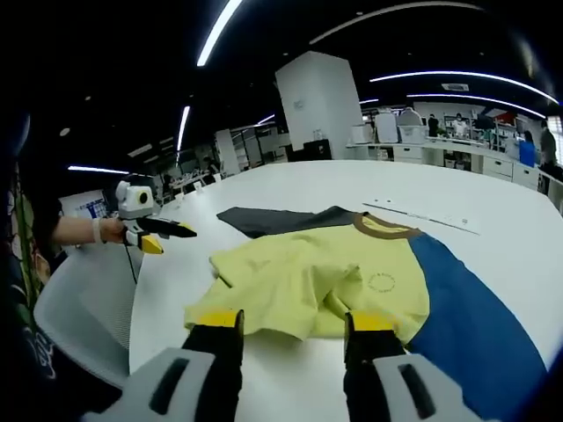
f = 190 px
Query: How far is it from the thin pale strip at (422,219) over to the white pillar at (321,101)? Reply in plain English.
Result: Approximately 2752 millimetres.
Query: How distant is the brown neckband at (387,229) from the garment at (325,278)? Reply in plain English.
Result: I'd say 180 millimetres.
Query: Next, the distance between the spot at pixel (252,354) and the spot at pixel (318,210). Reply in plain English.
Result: Somewhere around 362 millimetres.
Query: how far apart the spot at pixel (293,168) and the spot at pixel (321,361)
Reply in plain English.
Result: roughly 1203 millimetres
